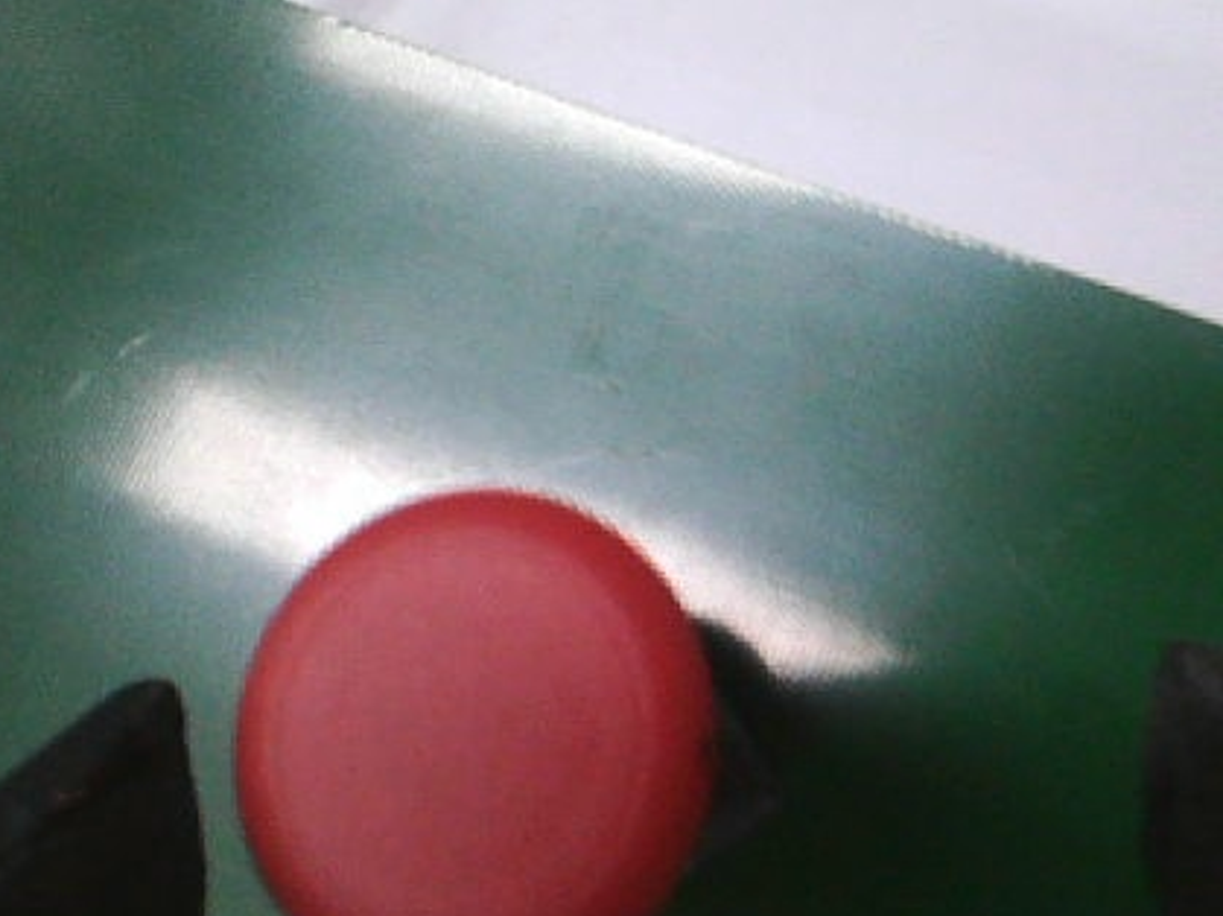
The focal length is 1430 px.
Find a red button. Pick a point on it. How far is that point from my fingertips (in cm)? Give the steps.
Where the fingertips would meet: pixel (693, 778), depth ≈ 11.7 cm
Red button: pixel (480, 724), depth ≈ 10.5 cm
Ahead = object depth - fingertip depth = 10.5 - 11.7 = -1.2 cm
Right of the fingertips ≈ -1.6 cm
Down from the fingertips ≈ -0.7 cm
Straight-line distance = √(ahead² + right² + down²) = √((-1.2)² + (-1.6)² + (-0.7)²) = 2.1 cm
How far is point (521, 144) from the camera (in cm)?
20.2
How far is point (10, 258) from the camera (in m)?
0.206
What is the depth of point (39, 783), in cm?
9.5
